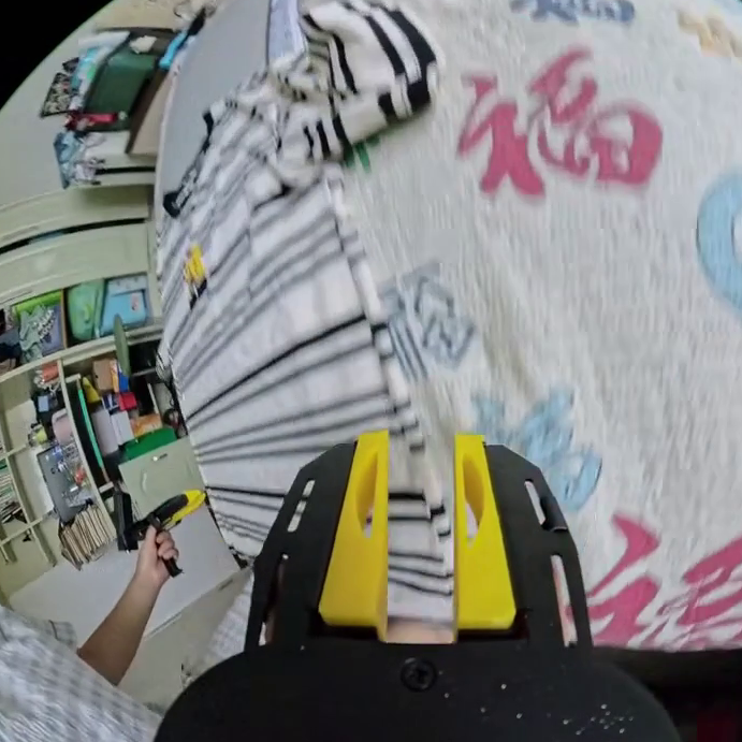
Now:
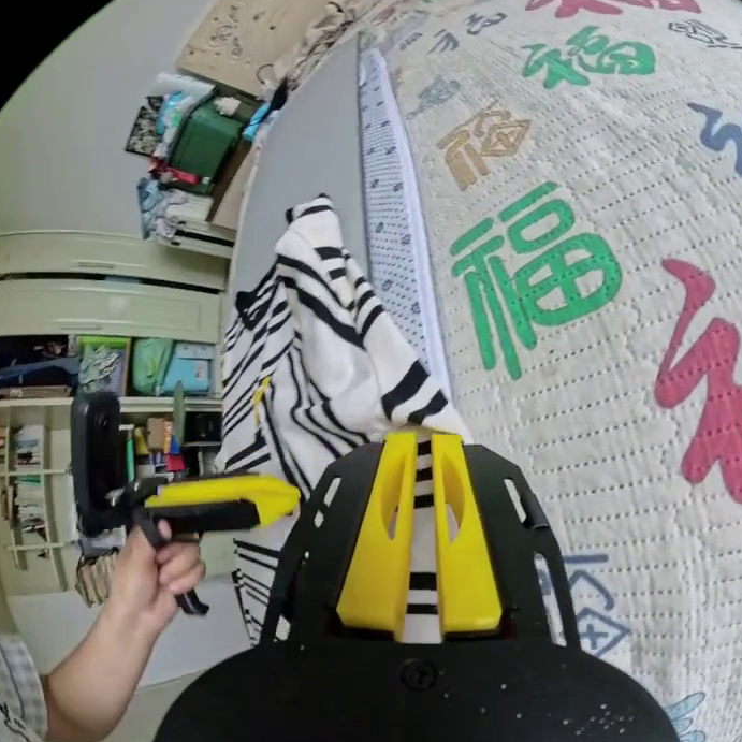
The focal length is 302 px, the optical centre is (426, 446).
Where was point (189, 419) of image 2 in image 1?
[132, 352]
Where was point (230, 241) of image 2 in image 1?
[151, 166]
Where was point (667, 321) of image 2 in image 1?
[462, 104]
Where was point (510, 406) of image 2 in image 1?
[364, 186]
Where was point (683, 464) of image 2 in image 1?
[480, 182]
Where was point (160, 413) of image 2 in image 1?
[104, 355]
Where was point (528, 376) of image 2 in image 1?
[375, 163]
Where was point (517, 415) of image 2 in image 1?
[368, 190]
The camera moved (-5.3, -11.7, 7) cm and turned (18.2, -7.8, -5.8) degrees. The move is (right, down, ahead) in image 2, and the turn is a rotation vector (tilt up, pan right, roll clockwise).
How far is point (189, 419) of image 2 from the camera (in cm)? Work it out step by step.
Match in image 1: (132, 352)
Lens distortion: too large to triangulate
Depth ≈ 184.8 cm
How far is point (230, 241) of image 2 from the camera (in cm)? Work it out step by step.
Match in image 1: (151, 166)
Lens distortion: too large to triangulate
Depth ≈ 138.8 cm
